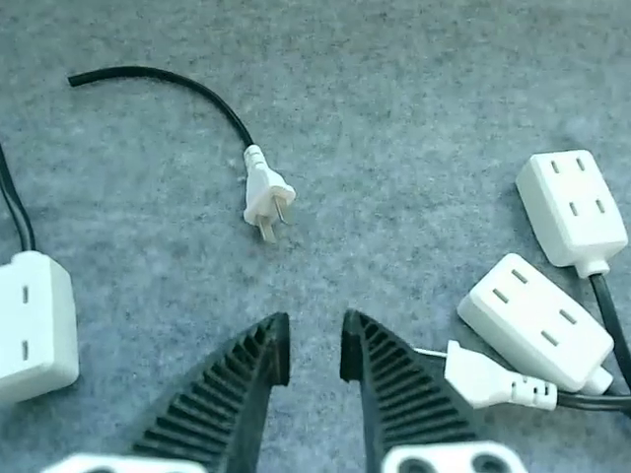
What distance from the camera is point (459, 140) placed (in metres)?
0.231

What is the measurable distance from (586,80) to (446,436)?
0.248 metres

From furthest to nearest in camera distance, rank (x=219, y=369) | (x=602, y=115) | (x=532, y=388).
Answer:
1. (x=602, y=115)
2. (x=532, y=388)
3. (x=219, y=369)

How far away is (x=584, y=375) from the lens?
0.156 m

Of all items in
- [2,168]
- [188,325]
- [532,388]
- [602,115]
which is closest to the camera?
[532,388]

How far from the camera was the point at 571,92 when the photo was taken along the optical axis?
25.0 cm

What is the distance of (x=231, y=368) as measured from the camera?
10.3 cm

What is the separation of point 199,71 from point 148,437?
0.212m

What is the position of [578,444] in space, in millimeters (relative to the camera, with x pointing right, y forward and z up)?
(91, 162, -76)

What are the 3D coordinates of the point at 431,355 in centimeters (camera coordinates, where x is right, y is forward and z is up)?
(3.9, 16.8, -4.5)

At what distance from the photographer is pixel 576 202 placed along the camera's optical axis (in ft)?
0.625

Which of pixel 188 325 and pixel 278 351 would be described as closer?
pixel 278 351

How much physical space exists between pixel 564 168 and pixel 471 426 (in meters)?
0.153

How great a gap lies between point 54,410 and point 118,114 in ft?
0.470

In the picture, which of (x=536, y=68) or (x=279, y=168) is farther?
(x=536, y=68)

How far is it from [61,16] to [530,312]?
0.972ft

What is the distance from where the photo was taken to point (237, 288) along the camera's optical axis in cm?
18.8

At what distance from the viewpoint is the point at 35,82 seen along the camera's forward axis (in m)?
0.237

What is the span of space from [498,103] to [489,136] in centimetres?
2.5

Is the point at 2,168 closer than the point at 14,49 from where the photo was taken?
Yes

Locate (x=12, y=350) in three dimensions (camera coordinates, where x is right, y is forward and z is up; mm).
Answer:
(-109, 154, -39)

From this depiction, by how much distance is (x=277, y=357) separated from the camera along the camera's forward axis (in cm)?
11.5

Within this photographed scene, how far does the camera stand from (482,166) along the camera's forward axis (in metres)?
0.223
